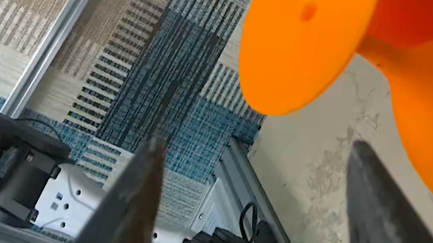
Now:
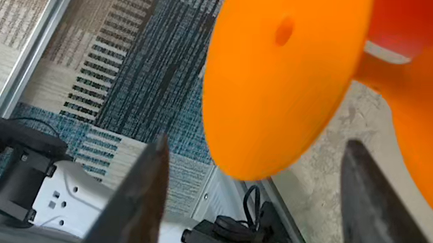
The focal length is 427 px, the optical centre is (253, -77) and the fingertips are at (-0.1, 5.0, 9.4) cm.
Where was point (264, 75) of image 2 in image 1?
[291, 44]
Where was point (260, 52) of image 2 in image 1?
[288, 26]
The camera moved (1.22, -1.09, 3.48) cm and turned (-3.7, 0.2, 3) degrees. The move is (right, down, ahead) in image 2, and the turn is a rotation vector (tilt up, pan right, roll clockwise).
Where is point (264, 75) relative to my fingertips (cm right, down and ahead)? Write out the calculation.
Same point in image 1: (291, 44)
Lens distortion: small
Without the rotation = (291, 44) rotated by (3.7, -0.2, -3) degrees = (294, 13)
Parallax in y = 13 − 75 = -62 px
Pixels from centre = 13 − (-77) = 90 px
Depth = (focal length × move down − pixels from centre × move ahead) / parallax = (427 × (-1.09) − 90 × 3.48) / (-62) = (-465.43 − 313.2) / (-62) = -778.63 / (-62) = 12.6 cm
Right of the camera ≈ 0.3 cm
Down from the camera ≈ 4.2 cm
Offset = (right, down, depth) − fingertips = (0.3, 4.2, 12.6) − (-0.1, 5.0, 9.4) = (0.4, -0.8, 3.2) cm
Would the fingertips close on that exact spot? no
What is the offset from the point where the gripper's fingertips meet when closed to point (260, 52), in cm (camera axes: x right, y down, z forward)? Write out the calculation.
Same point in image 1: (288, 26)
Lens distortion: small
Without the rotation = (288, 26) rotated by (3.7, -0.2, -3) degrees = (291, -5)
Parallax in y = -5 − 52 = -57 px
Pixels from centre = -5 − (-77) = 72 px
Depth = (focal length × move down − pixels from centre × move ahead) / parallax = (427 × (-1.09) − 72 × 3.48) / (-57) = (-465.43 − 250.56) / (-57) = -715.99 / (-57) = 12.6 cm
Right of the camera ≈ 0.2 cm
Down from the camera ≈ 3.6 cm
Offset = (right, down, depth) − fingertips = (0.2, 3.6, 12.6) − (-0.1, 5.0, 9.4) = (0.3, -1.4, 3.2) cm
Would the fingertips close on that exact spot? no
